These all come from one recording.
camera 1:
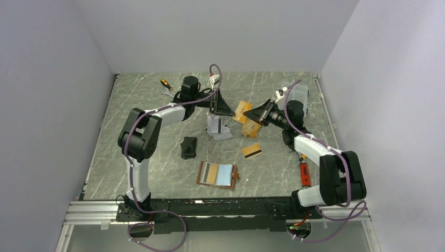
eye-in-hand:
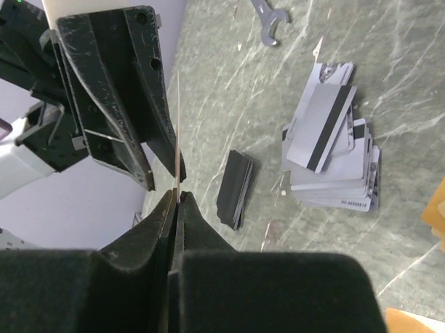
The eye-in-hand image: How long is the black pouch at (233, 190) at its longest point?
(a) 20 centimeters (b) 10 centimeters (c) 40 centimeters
(b)
